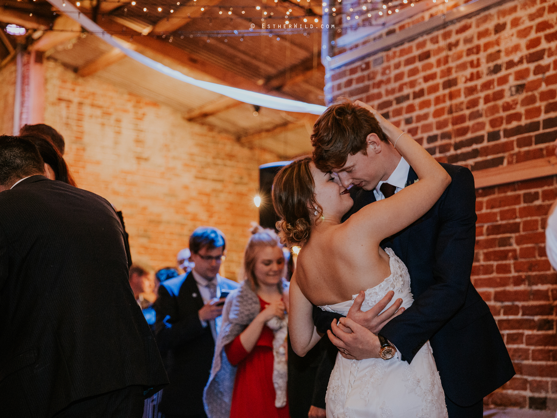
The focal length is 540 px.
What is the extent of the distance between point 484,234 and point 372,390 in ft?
8.21

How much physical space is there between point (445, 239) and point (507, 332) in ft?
7.29

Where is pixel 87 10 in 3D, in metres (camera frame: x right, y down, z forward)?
(-2.08, -2.16, 5.95)

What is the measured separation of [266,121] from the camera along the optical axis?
409 inches

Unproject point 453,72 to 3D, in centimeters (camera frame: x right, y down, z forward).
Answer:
(138, -108, 423)

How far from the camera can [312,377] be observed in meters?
3.09

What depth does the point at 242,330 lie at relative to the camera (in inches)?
133

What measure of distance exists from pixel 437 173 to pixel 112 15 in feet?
18.3

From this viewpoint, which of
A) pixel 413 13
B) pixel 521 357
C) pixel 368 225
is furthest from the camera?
pixel 413 13

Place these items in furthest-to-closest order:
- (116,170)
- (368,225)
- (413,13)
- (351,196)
(116,170)
(413,13)
(351,196)
(368,225)

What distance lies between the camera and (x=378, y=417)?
1.75 m

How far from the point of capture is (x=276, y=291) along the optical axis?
11.8ft

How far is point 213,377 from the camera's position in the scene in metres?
3.33

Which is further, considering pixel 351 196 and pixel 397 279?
pixel 351 196

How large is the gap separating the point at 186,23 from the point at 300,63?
5.53ft

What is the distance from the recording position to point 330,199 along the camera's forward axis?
207 centimetres

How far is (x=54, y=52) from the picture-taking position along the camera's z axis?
9.42 metres

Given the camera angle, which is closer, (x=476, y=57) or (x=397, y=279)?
(x=397, y=279)

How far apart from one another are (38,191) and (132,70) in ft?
27.1

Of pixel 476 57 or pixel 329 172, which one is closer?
pixel 329 172

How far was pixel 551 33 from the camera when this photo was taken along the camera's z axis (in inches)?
146

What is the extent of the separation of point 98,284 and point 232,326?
1521 mm

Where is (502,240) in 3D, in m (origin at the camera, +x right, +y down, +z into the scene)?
(1.61, 0.23, 3.85)
